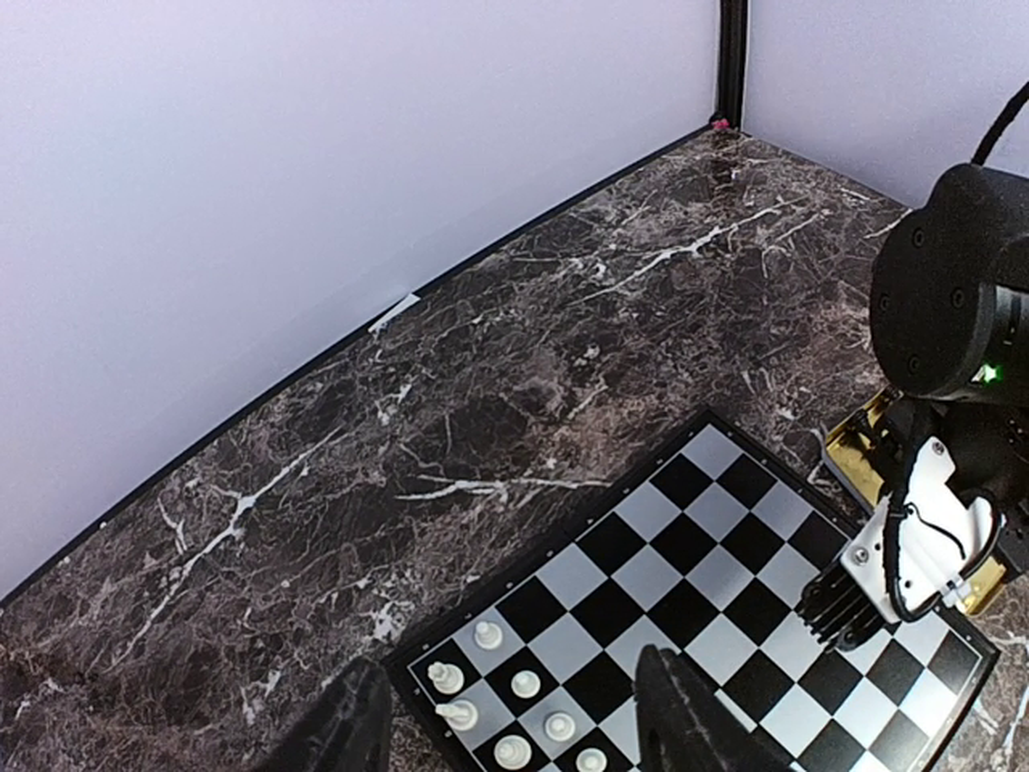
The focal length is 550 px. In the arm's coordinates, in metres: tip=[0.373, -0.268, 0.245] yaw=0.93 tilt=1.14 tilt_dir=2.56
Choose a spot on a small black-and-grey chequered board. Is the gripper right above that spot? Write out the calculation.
Small black-and-grey chequered board: at (695, 562)
Spot straight below the gripper: (568, 748)
Gap right in the picture ≈ 0.083 m
Gap up in the picture ≈ 0.103 m
Picture right, in the arm's axes = (cos(yaw), sin(yaw)) = (cos(0.93), sin(0.93)) = (0.598, 0.802)
Picture up, in the arm's axes = (-sin(yaw), cos(yaw)) = (-0.802, 0.598)
Move = gap right × picture right + gap up × picture up = 0.083 × (0.598, 0.802) + 0.103 × (-0.802, 0.598) = (-0.033, 0.128) m
Goal = tip + move = (0.373, -0.268) + (-0.033, 0.128) = (0.340, -0.140) m
Distance to move = √((-0.033)² + 0.128²) = 0.132 m
Lined up (within 0.02 m)? 0.132 ≥ 0.02, so no
